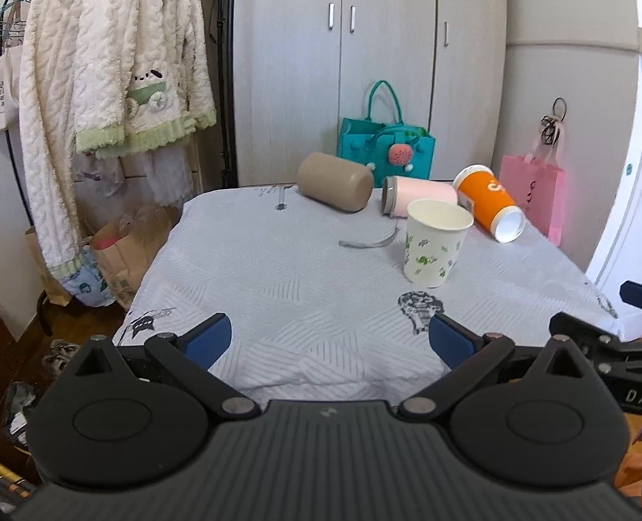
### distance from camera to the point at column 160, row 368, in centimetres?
8 cm

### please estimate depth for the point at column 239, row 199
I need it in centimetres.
49 cm

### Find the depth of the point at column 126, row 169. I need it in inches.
41 in

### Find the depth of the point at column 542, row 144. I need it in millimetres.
796 mm

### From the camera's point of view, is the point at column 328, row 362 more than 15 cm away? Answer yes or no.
yes

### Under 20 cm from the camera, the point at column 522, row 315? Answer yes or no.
no

